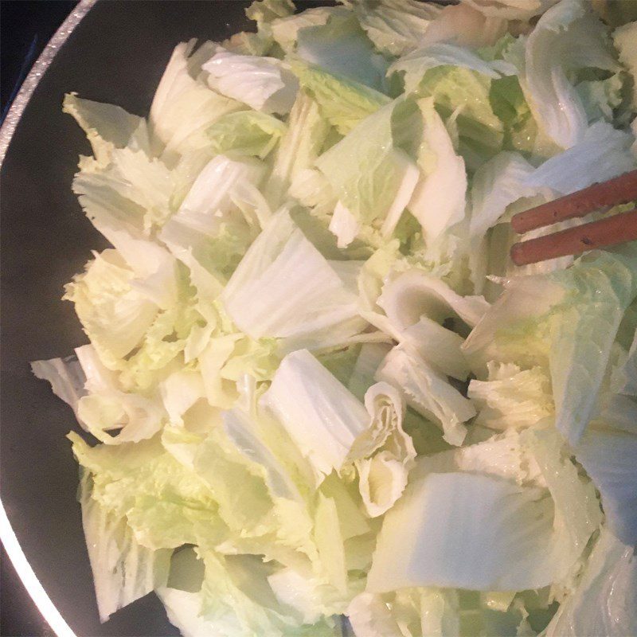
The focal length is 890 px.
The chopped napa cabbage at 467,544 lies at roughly 33 cm from the camera.
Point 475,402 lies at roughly 35 cm from the camera.
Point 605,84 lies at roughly 36 cm from the camera.
